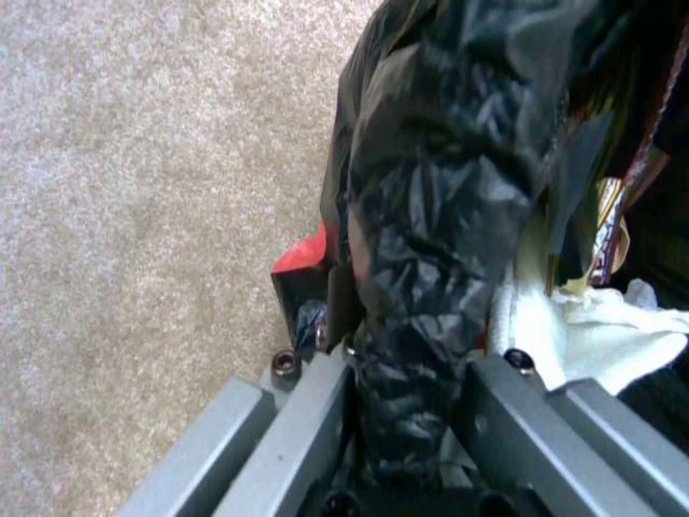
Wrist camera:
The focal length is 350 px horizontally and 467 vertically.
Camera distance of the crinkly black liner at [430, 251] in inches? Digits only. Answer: 2.6
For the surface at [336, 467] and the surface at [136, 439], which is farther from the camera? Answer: surface at [136, 439]
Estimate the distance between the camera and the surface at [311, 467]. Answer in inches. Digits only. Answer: 2.8
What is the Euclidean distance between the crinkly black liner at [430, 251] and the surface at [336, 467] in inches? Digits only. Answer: 1.8
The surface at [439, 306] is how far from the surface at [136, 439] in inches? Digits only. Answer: 11.5
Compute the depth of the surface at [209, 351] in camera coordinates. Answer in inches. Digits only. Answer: 11.7
